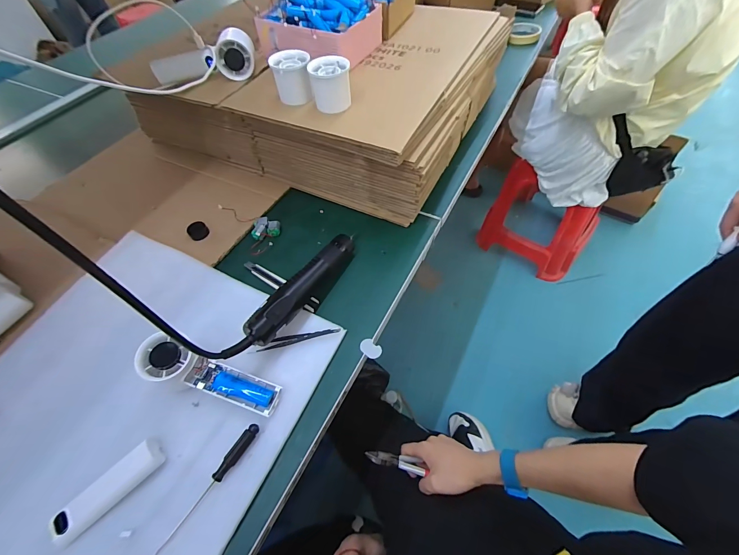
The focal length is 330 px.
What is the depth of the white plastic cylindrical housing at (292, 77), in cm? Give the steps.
Opposite edges: (289, 49), (289, 105)
Actual span across the line of sight ≈ 8.1 cm
Apparent span = 105 - 49 = 56 px
Depth = focal length × actual span / apparent span = 330 × 8.1 / 56 = 47.7 cm
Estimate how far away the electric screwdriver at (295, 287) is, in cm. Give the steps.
Opposite edges: (246, 337), (353, 241)
Actual span across the line of sight ≈ 19.3 cm
Apparent span = √((353 - 246)² + (337 - 241)²) = 144 px
Depth = focal length × actual span / apparent span = 330 × 19.3 / 144 = 44.2 cm
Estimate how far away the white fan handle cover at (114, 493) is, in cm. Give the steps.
Opposite edges: (52, 537), (160, 446)
Actual span across the line of sight ≈ 14.6 cm
Apparent span = √((160 - 52)² + (537 - 446)²) = 141 px
Depth = focal length × actual span / apparent span = 330 × 14.6 / 141 = 34.2 cm
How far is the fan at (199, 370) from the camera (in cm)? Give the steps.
Opposite edges: (138, 349), (273, 410)
Actual span across the line of sight ≈ 16.8 cm
Apparent span = √((273 - 138)² + (410 - 349)²) = 148 px
Depth = focal length × actual span / apparent span = 330 × 16.8 / 148 = 37.5 cm
